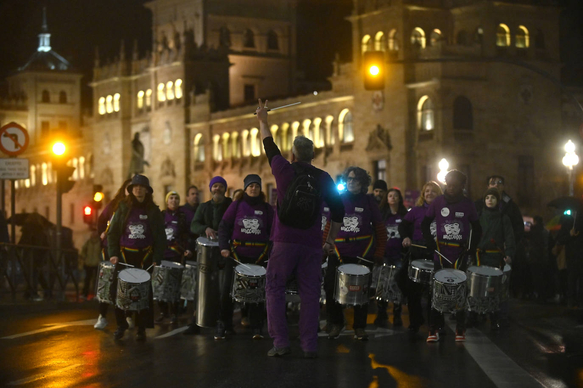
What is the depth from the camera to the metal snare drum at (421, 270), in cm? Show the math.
Edge pixels: (407, 271), (433, 271)
Physical span across the view ≈ 31.3 cm
Apparent span = 433 − 407 = 26 px
Focal length ≈ 1130 px
Depth = focal length × physical span / apparent span = 1130 × 31.3 / 26 = 1360.3 cm
